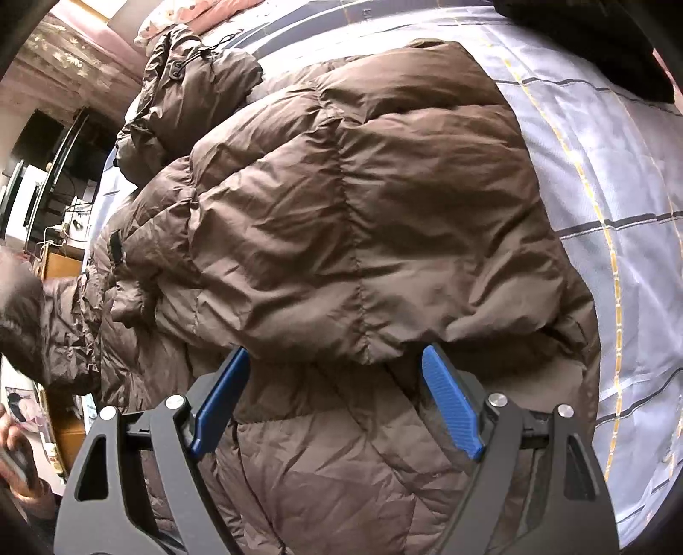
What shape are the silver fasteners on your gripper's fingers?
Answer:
Round
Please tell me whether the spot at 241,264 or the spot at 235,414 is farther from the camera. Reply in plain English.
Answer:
In this photo, of the spot at 241,264 and the spot at 235,414, the more distant one is the spot at 235,414.
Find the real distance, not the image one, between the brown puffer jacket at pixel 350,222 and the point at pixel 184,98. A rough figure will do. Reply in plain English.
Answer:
The distance from the brown puffer jacket at pixel 350,222 to the point at pixel 184,98 is 24 cm.
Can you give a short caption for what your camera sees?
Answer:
A gripper with two blue-padded fingers is held over a brown puffer jacket lying on a bed.
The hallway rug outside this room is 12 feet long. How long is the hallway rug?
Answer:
12 feet
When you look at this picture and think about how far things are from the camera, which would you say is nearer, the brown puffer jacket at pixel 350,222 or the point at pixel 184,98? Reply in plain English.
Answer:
Looking at the brown puffer jacket at pixel 350,222 and the point at pixel 184,98, the camera sits closer to the brown puffer jacket.
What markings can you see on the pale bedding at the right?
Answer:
It has dark stripes crossed by thin yellow-orange lines.
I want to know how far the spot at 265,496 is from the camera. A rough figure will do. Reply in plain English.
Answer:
From the viewpoint of this photo, the spot at 265,496 is 16 cm away.
